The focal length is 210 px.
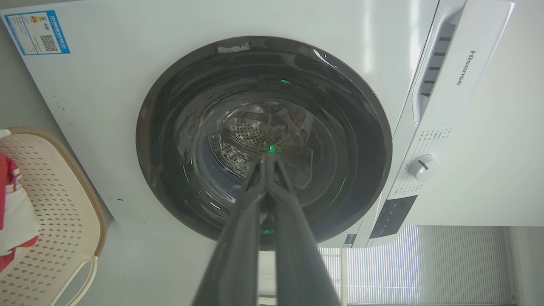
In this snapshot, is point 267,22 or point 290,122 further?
point 290,122

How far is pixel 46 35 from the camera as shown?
349 mm

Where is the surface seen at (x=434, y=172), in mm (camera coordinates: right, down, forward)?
(361, 59, 452)

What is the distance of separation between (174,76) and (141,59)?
83 mm

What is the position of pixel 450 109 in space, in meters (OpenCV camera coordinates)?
(0.338, -0.068, 0.381)

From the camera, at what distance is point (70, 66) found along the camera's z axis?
0.38 meters

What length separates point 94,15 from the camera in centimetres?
32.9

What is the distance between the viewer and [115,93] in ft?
1.29

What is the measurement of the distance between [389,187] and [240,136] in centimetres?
36.8

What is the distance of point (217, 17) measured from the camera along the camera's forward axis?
0.32 metres

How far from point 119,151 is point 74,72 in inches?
6.92

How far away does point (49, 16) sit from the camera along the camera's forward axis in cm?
33.2

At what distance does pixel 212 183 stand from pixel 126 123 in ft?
0.72

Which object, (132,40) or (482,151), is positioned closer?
(132,40)

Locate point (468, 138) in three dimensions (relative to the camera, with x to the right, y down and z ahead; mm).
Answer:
(443, -17, 452)

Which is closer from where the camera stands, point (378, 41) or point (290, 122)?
point (378, 41)

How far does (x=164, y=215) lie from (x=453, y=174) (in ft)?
2.48

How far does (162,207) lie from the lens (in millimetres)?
543

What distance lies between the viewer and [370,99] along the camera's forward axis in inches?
13.29

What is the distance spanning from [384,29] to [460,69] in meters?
0.16

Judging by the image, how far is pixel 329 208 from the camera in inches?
18.44
